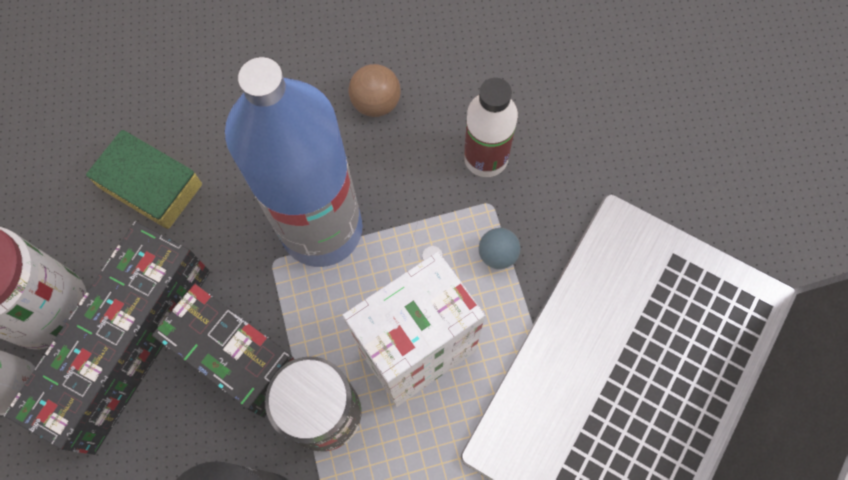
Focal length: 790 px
the ball at (374, 90) camera distance:
0.835 metres
the spot at (127, 155) vs the box at (223, 348) nearer:
the box at (223, 348)
the sponge at (144, 179) depth:
0.824 metres
distance from camera to the bottle at (490, 128):
0.758 metres
dist the spot at (41, 277) to the bottle at (490, 128):
0.438 metres
the spot at (130, 233) depth:
0.762 metres
measured depth of the spot at (689, 265):
0.808 metres
